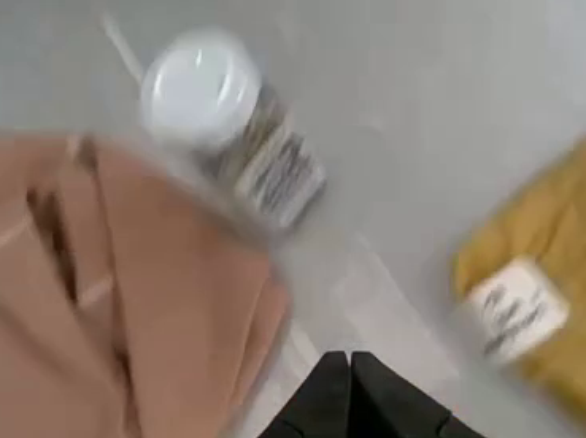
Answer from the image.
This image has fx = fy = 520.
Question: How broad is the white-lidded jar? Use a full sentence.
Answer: Side to side, the width of the white-lidded jar is about 4.2cm.

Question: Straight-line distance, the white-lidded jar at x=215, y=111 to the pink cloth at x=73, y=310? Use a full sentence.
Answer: In the real scene, the white-lidded jar at x=215, y=111 and the pink cloth at x=73, y=310 are separated by 14.4cm, point to point.

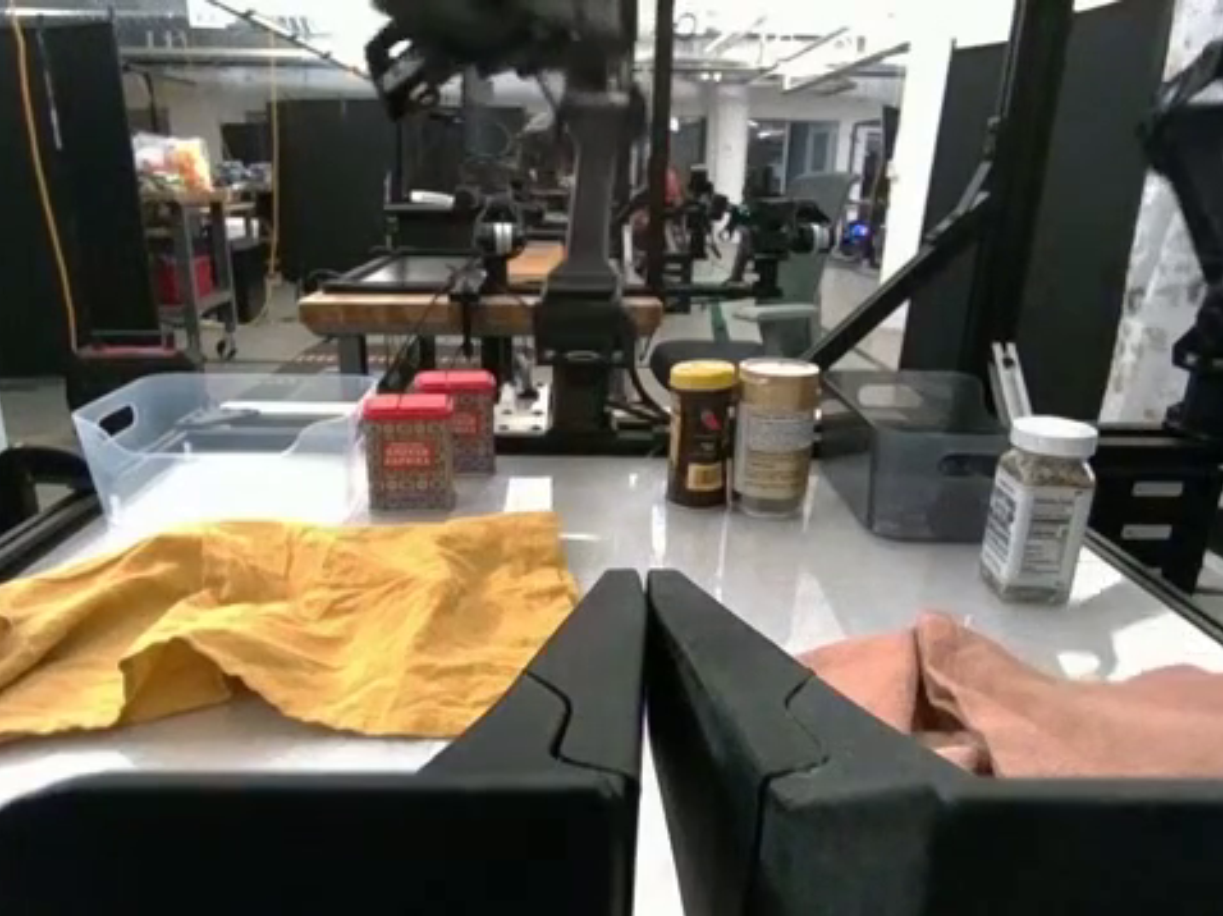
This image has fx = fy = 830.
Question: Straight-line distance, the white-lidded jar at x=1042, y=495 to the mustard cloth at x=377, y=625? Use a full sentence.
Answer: In the real scene, the white-lidded jar at x=1042, y=495 and the mustard cloth at x=377, y=625 are separated by 38.9cm, point to point.

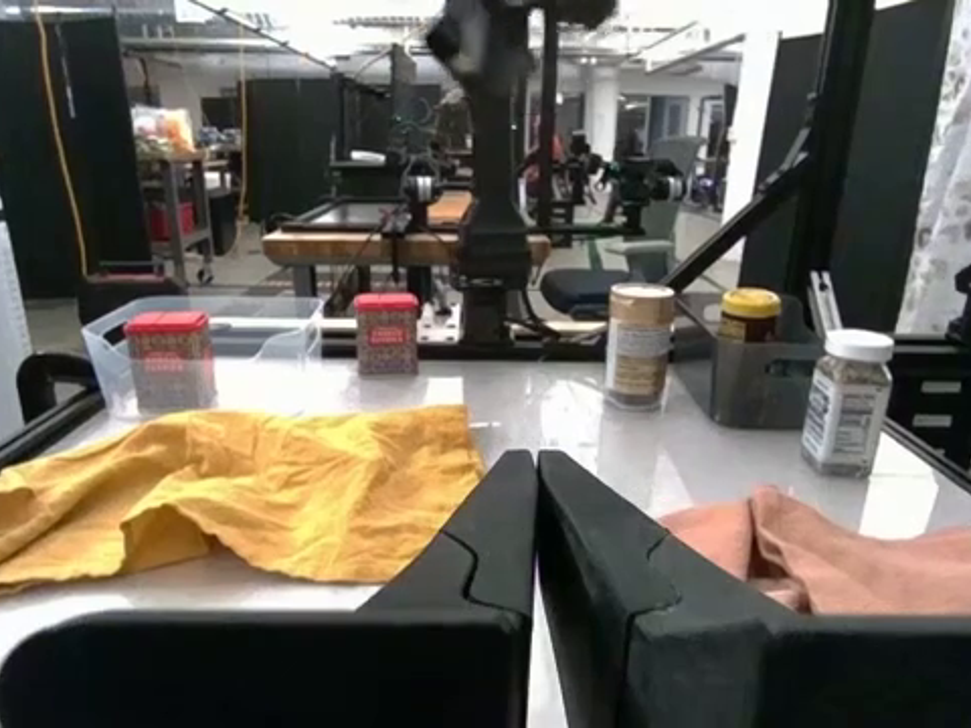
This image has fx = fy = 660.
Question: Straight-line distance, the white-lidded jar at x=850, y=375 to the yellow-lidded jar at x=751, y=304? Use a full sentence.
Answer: In the real scene, the white-lidded jar at x=850, y=375 and the yellow-lidded jar at x=751, y=304 are separated by 11.2cm, point to point.

